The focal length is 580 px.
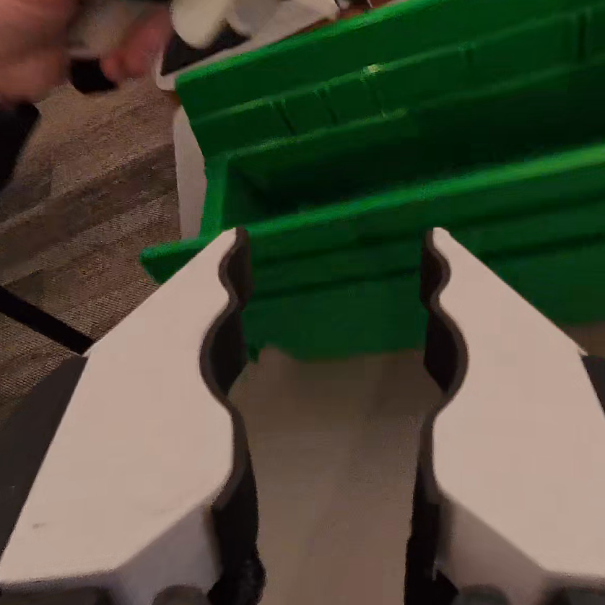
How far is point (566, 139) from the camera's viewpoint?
0.964 ft

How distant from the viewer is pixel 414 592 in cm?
28.0

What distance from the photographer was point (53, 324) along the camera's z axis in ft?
2.74

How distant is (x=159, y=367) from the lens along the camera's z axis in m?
0.09

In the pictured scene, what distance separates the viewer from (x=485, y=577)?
0.225 ft

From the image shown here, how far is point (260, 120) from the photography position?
0.30m

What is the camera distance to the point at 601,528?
66 millimetres
